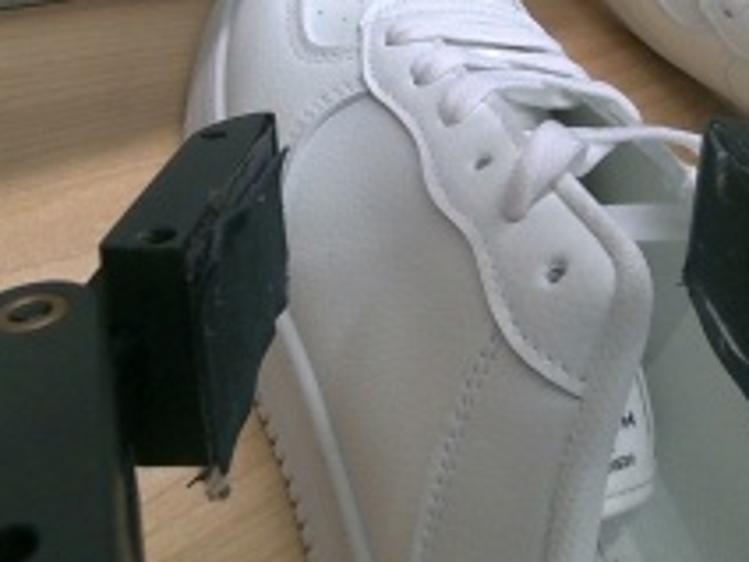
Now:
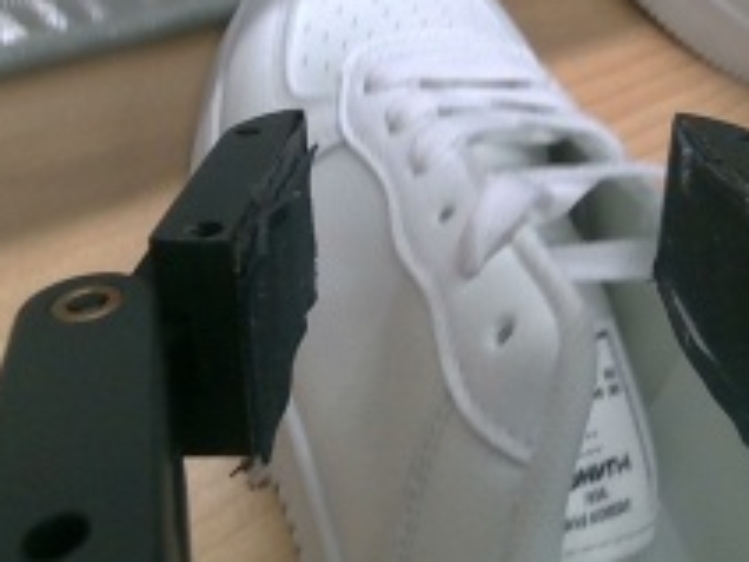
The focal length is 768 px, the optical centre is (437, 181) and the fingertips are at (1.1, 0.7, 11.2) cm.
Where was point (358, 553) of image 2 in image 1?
[378, 494]
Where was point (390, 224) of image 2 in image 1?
[421, 171]
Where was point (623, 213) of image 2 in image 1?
[645, 180]
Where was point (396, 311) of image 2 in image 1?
[429, 256]
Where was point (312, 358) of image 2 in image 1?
[327, 307]
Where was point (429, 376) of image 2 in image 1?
[470, 315]
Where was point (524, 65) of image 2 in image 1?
[537, 34]
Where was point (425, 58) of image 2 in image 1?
[445, 18]
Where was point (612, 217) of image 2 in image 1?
[632, 184]
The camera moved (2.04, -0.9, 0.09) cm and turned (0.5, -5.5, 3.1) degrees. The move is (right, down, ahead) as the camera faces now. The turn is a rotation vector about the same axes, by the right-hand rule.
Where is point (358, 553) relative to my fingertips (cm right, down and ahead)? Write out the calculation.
In image 1: (378, 494)
Lens distortion: small
Without the rotation = (378, 494) rotated by (-0.5, 5.5, -3.1) degrees = (469, 502)
Shift in x = 469 - 358 = 111 px
Pixels from centre = 469 - 437 = 32 px
Depth = (focal length · move right - pixels from centre · move ahead) / shift = (768 · 2.04 - 32 · 0.09) / 111 = (1566.72 - 2.88) / 111 = 1563.84 / 111 = 14.1 cm
Right of the camera = (x - centre x) · depth / focal length = (358 - 437) · 14.1 / 768 = -1.5 cm
Down from the camera = (y - centre y) · depth / focal length = (553 - 181) · 14.1 / 768 = 6.8 cm
Offset = (right, down, depth) - fingertips = (-1.5, 6.8, 14.1) - (1.1, 0.7, 11.2) = (-2.6, 6.1, 2.9) cm
Would the fingertips close on that exact spot? no
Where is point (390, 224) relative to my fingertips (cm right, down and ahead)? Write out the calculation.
In image 1: (421, 171)
Lens distortion: small
Without the rotation = (421, 171) rotated by (-0.5, 5.5, -3.1) degrees = (494, 177)
Shift in x = 494 - 390 = 104 px
Pixels from centre = 494 - 437 = 57 px
Depth = (focal length · move right - pixels from centre · move ahead) / shift = (768 · 2.04 - 57 · 0.09) / 104 = (1566.72 - 5.13) / 104 = 1561.59 / 104 = 15.0 cm
Right of the camera = (x - centre x) · depth / focal length = (390 - 437) · 15.0 / 768 = -0.9 cm
Down from the camera = (y - centre y) · depth / focal length = (224 - 181) · 15.0 / 768 = 0.8 cm
Offset = (right, down, depth) - fingertips = (-0.9, 0.8, 15.0) - (1.1, 0.7, 11.2) = (-2.0, 0.1, 3.8) cm
Would the fingertips close on that exact spot? no
